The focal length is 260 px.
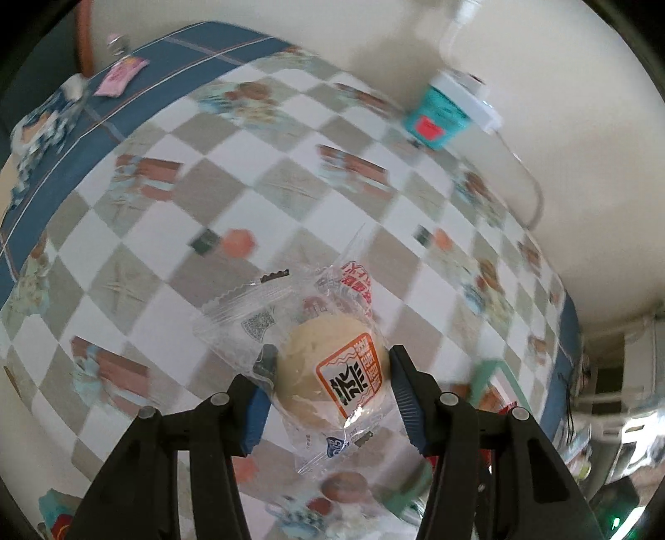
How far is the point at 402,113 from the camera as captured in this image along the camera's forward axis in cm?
35.9

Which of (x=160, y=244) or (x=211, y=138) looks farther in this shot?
(x=211, y=138)

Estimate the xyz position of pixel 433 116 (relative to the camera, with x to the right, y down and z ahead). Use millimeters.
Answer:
(151, -251, 297)

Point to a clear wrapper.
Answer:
(333, 374)

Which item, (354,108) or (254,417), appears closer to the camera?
(254,417)

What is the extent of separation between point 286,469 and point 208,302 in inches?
6.43

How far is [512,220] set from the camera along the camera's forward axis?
0.394 meters

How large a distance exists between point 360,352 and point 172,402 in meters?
0.175

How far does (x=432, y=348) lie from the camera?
0.861 feet

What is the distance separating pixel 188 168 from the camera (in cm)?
21.3

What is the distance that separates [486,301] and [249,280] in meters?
0.308

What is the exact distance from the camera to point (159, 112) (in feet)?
0.692

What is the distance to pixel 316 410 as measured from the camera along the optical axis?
0.274 ft

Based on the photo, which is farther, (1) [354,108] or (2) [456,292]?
(1) [354,108]

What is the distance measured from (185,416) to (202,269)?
15.9 cm

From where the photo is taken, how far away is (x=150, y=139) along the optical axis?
202 millimetres

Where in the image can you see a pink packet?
[121,77]

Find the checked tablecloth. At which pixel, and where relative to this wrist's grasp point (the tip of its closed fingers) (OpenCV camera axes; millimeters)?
(291, 183), offset (-41, -141, 119)

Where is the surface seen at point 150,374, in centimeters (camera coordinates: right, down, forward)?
(-15.0, 7.4, 16.3)

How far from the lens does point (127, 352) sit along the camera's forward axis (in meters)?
0.159
